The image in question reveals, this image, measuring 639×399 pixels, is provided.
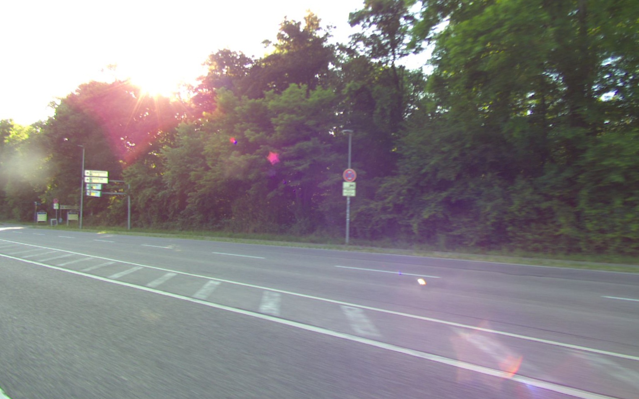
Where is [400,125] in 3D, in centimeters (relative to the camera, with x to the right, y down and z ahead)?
(448, -396, 2313)

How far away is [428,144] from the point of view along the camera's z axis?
62.3 ft

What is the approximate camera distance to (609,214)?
547 inches

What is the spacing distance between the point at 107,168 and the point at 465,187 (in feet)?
119

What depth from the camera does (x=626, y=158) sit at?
43.1 ft

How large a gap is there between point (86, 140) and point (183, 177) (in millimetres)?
18698

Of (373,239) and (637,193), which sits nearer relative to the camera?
(637,193)

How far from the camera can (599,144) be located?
15.3m

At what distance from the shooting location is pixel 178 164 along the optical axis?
100 ft

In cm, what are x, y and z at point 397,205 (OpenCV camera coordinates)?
(363, 31, 1963)

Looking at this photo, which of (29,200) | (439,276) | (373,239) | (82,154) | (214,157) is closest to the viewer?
(439,276)

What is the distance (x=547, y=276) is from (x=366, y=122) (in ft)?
54.5

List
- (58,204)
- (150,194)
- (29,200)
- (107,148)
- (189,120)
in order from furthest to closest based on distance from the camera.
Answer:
(29,200)
(58,204)
(107,148)
(189,120)
(150,194)

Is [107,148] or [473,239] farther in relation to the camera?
[107,148]

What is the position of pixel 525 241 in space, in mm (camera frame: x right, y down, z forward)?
(7512, 1490, 15380)

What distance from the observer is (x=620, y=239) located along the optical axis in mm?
13489

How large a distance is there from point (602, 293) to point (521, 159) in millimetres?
9970

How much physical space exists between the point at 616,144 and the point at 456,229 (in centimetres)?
628

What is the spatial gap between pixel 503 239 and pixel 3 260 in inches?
705

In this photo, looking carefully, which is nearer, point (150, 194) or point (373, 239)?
point (373, 239)

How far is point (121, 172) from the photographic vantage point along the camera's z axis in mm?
40954

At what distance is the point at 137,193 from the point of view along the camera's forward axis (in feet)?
118

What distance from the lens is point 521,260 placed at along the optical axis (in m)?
12.2
